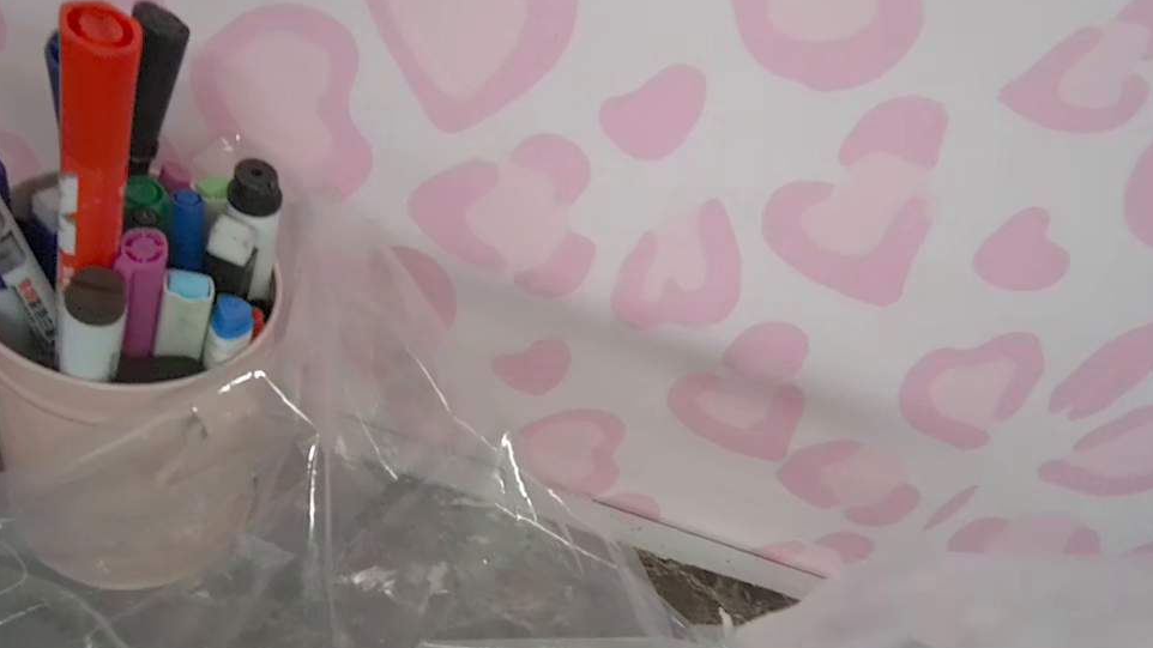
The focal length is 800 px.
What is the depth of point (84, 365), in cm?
22.4
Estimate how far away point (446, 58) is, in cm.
28.9
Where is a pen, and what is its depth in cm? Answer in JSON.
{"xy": [97, 29], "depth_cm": 17.2}
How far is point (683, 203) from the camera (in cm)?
31.7
